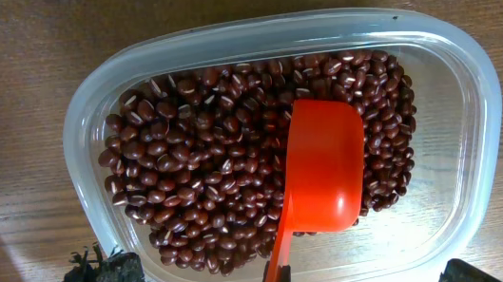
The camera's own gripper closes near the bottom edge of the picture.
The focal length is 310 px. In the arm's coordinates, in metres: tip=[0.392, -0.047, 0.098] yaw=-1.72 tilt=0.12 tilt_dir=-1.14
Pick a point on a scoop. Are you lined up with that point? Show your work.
Scoop: pixel (324, 155)
Spot straight below the gripper: (289, 224)
Gap right in the picture ≈ 0.013 m
Gap up in the picture ≈ 0.026 m
Picture right, in the arm's axes = (cos(yaw), sin(yaw)) = (cos(-1.72), sin(-1.72)) = (-0.149, -0.989)
Picture up, in the arm's axes = (-sin(yaw), cos(yaw)) = (0.989, -0.149)
Move = gap right × picture right + gap up × picture up = 0.013 × (-0.149, -0.989) + 0.026 × (0.989, -0.149) = (0.024, -0.017) m
Target = tip + move = (0.392, -0.047) + (0.024, -0.017) = (0.416, -0.064) m
Length of the move = √(0.024² + (-0.017)²) = 0.029 m
Lined up (within 0.02 m)? 0.029 ≥ 0.02, so no
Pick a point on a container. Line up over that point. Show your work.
Container: pixel (395, 251)
Spot straight below the gripper: (289, 224)
Gap right in the picture ≈ 0.085 m
Gap up in the picture ≈ -0.080 m
Picture right, in the arm's axes = (cos(yaw), sin(yaw)) = (cos(-1.72), sin(-1.72)) = (-0.149, -0.989)
Picture up, in the arm's axes = (-sin(yaw), cos(yaw)) = (0.989, -0.149)
Move = gap right × picture right + gap up × picture up = 0.085 × (-0.149, -0.989) + (-0.080) × (0.989, -0.149) = (-0.092, -0.072) m
Target = tip + move = (0.392, -0.047) + (-0.092, -0.072) = (0.300, -0.119) m
Length of the move = √((-0.092)² + (-0.072)²) = 0.117 m
Lined up to begin with (within 0.02 m)? 0.117 ≥ 0.02, so no
